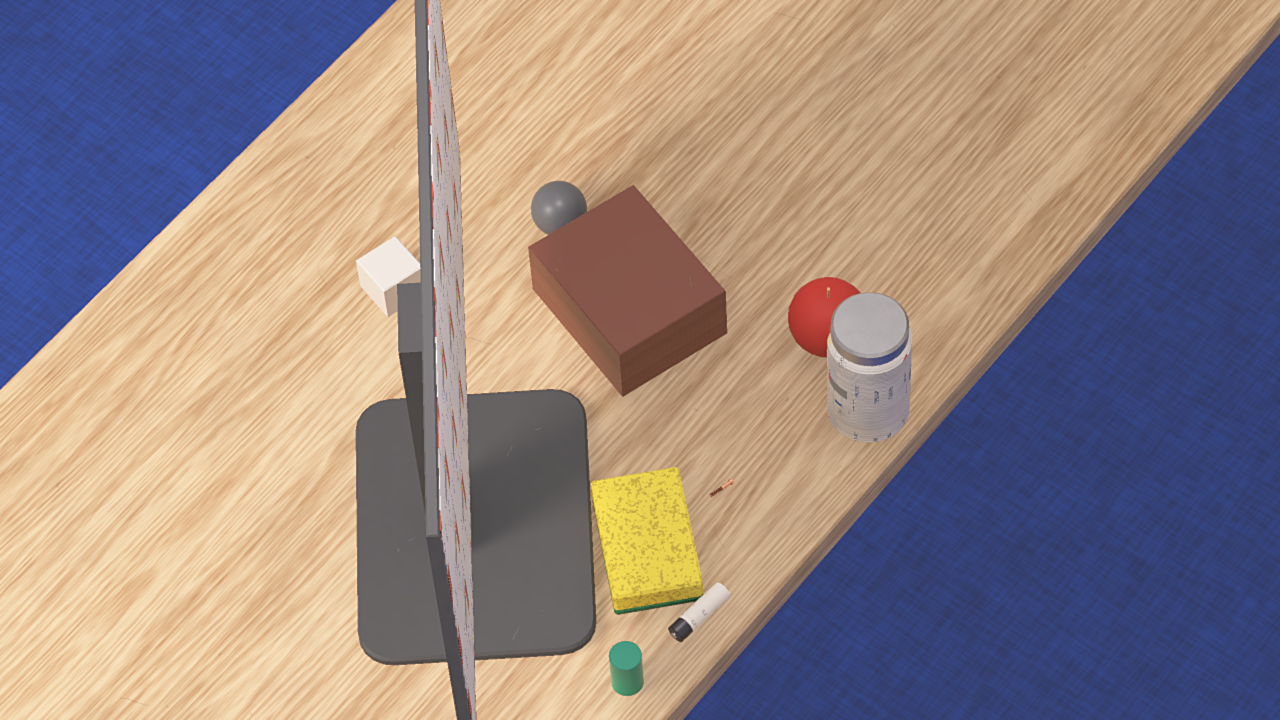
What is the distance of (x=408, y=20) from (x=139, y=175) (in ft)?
2.817

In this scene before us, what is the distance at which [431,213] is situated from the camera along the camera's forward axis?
2450 millimetres

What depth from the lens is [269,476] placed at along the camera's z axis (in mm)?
2849

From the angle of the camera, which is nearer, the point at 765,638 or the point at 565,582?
the point at 565,582

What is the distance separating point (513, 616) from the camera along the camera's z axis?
2766mm

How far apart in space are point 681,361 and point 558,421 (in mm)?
107

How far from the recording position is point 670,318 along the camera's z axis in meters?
2.841

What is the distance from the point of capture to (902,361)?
2765 millimetres

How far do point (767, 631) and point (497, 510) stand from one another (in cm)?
79.1

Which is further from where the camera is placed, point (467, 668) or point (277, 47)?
point (277, 47)

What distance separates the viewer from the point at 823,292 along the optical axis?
9.356 ft

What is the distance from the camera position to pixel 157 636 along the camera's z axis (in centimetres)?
278.0

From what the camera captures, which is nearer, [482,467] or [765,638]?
[482,467]

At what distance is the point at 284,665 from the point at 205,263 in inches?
14.00

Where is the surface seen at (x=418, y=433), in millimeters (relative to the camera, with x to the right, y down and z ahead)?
(-151, 50, 2654)

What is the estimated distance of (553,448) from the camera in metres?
2.841

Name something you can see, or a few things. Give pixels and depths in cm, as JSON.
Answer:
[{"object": "block", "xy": [387, 273], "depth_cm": 289.8}, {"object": "battery", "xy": [699, 612], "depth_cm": 275.8}]

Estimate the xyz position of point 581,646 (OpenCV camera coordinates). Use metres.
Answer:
(-0.041, 0.203, 2.757)
